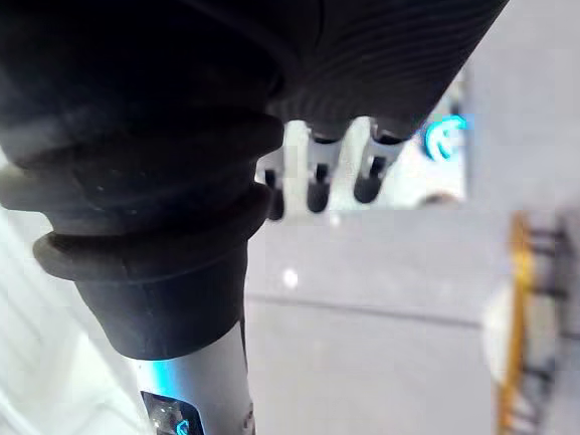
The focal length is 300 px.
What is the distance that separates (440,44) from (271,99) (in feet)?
0.146

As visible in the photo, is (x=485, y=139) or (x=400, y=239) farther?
(x=400, y=239)

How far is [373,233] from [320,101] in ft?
1.441

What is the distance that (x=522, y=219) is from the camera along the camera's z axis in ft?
1.331

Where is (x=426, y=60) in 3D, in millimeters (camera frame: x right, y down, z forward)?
(36, -41, 83)

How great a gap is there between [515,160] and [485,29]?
14.89 inches

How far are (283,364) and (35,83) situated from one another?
864mm

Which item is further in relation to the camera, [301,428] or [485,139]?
[301,428]

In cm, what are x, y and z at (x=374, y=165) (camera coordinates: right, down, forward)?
(4.8, -2.9, 17.4)

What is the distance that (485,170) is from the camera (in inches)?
15.79

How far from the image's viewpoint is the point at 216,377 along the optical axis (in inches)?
3.01

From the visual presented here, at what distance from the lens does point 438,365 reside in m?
0.585

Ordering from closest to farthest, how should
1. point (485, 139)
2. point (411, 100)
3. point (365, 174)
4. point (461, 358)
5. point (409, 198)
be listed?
point (411, 100) → point (365, 174) → point (485, 139) → point (409, 198) → point (461, 358)

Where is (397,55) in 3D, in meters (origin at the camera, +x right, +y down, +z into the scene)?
(0.028, -0.041, 0.081)

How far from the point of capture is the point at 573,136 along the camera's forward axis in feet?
1.138

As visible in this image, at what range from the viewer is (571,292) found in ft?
1.361

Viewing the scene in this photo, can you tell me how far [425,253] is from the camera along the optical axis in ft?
1.612

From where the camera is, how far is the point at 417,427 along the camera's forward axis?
696 mm

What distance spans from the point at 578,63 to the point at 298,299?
568mm

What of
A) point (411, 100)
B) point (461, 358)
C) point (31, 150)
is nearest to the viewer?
point (31, 150)

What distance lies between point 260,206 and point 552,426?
763mm

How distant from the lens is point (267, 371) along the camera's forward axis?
29.76 inches

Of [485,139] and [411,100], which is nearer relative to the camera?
[411,100]
